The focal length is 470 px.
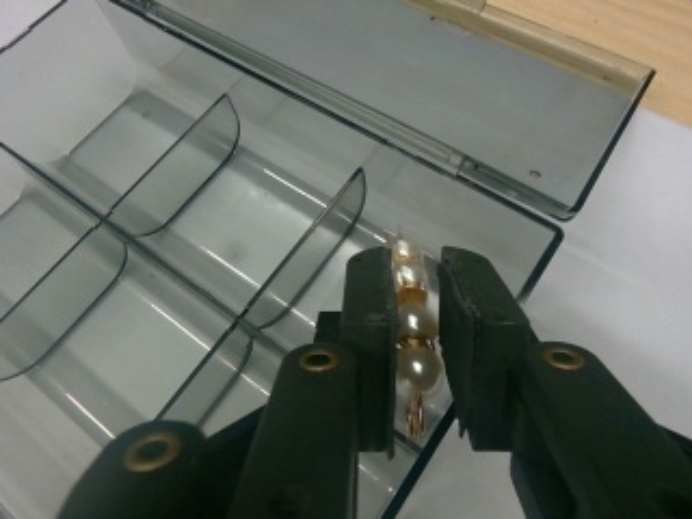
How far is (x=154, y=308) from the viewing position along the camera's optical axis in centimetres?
16.2

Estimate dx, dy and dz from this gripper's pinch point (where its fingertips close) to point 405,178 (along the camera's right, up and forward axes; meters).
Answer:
(0.002, 0.030, 0.027)

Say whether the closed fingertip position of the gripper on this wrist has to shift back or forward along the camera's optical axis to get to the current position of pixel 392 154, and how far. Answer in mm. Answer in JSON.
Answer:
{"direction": "forward", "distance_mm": 19}

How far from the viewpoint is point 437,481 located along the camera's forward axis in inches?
5.12

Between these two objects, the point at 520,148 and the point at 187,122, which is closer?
the point at 520,148

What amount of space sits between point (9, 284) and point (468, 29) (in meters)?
0.206

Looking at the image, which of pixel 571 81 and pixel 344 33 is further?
pixel 344 33

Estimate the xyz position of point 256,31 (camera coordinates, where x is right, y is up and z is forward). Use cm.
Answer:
(-4.0, 10.4, 21.5)

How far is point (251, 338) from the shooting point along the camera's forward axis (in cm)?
14.9

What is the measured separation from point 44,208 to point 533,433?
0.191 meters

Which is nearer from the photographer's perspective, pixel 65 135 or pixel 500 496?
pixel 500 496

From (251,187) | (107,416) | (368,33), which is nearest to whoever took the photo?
(107,416)

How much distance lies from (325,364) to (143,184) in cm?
13.5

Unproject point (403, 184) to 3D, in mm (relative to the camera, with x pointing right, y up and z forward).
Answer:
(18, 23, 144)

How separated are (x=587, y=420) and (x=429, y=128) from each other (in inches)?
5.55

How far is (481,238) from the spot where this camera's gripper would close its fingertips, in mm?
42

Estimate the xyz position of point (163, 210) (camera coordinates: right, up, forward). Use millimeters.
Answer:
(-65, 17, 172)

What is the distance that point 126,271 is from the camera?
0.554 feet

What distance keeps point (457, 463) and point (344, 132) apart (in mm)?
100

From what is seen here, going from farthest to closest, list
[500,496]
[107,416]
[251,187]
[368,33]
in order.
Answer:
[368,33]
[251,187]
[107,416]
[500,496]

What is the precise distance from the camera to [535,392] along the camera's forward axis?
63mm

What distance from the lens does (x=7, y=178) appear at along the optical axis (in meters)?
0.181

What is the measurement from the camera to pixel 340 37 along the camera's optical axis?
0.675 feet

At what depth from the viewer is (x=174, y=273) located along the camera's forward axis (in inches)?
6.46

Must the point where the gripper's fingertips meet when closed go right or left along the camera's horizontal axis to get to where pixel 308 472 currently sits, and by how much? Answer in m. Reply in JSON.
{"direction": "left", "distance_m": 0.020}

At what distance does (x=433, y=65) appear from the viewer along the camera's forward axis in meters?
0.192

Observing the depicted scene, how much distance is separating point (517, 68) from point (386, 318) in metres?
0.153
